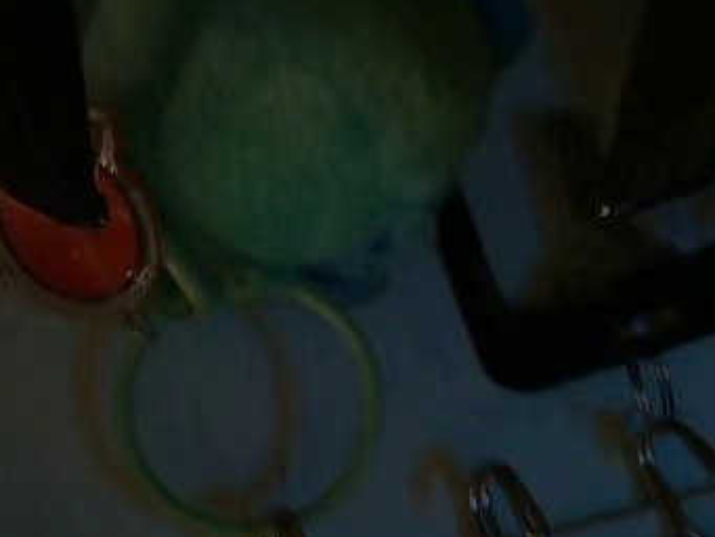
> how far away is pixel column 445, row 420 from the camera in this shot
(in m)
It's roughly 0.154 m from the lens.
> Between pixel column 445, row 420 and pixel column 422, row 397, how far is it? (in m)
Straight line: 0.006 m.
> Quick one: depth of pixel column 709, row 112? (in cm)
It's 8.9 cm away.
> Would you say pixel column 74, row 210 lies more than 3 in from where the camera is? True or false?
true
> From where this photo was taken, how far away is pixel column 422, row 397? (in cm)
Depth: 15.3 cm.
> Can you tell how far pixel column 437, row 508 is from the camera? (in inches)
About 5.9 in from the camera.
